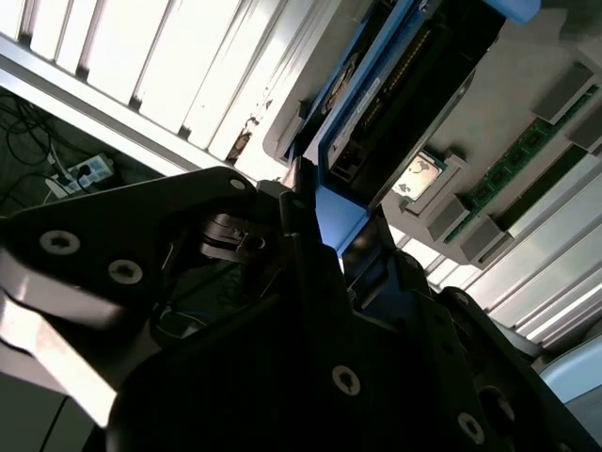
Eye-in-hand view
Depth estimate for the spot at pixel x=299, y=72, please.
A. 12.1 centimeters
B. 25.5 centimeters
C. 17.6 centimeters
B
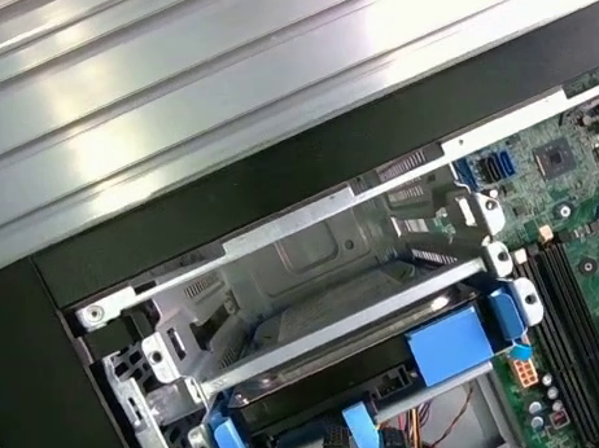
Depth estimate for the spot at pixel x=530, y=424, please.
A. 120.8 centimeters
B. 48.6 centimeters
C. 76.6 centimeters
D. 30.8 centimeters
D
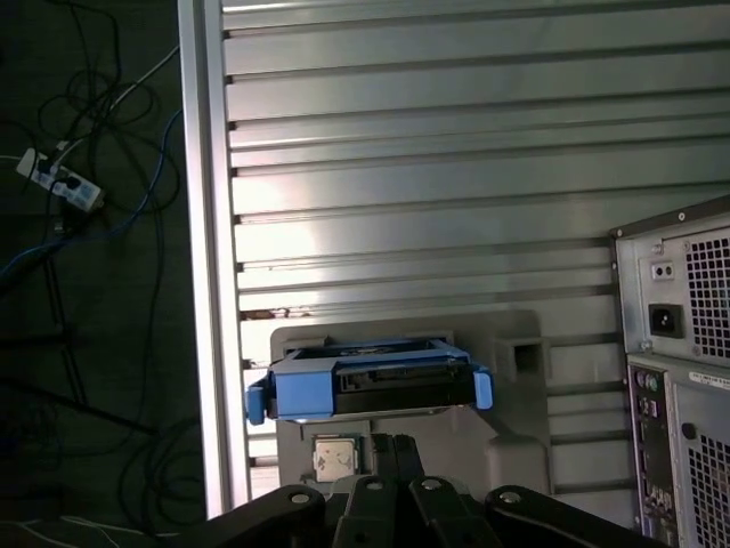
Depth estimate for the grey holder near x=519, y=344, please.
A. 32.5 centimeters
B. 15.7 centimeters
A
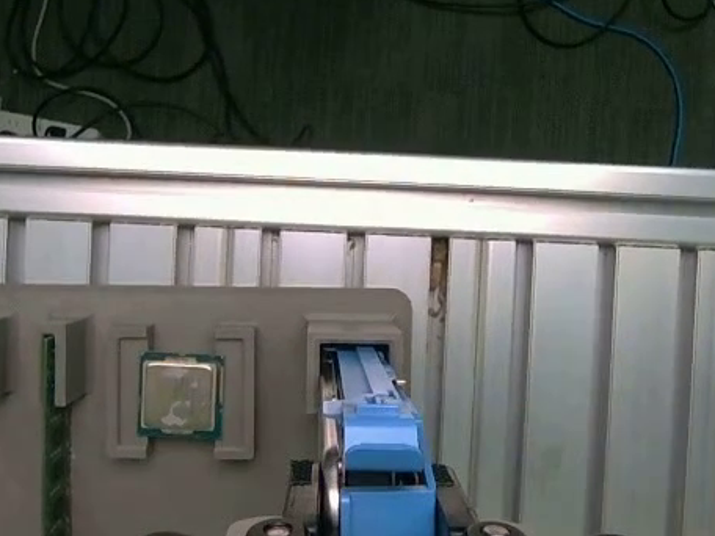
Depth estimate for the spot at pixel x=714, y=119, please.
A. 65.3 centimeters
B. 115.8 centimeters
B
